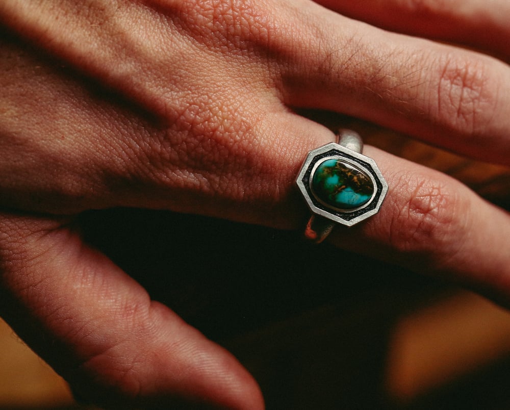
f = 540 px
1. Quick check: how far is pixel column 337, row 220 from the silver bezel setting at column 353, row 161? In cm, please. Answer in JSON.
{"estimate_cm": 1.2}
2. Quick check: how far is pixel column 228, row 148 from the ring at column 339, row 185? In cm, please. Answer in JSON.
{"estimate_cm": 2.3}
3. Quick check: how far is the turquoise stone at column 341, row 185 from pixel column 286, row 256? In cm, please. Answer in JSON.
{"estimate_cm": 2.8}
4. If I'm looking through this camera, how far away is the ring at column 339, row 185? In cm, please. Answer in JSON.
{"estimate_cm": 10.4}
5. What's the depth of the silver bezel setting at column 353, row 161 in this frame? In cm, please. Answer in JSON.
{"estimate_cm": 10.6}
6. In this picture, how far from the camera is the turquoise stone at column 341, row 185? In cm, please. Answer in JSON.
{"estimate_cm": 10.4}
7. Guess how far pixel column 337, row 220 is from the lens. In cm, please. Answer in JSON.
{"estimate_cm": 10.6}
